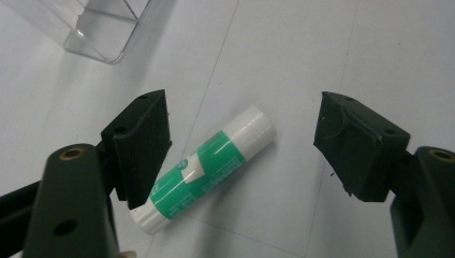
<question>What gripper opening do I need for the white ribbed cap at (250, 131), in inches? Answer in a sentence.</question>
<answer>The real-world width of the white ribbed cap at (250, 131) is close to 1.0 inches.</answer>
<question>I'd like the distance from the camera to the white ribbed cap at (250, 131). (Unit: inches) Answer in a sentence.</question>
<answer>Measured from the camera, the white ribbed cap at (250, 131) is 5.5 inches away.</answer>
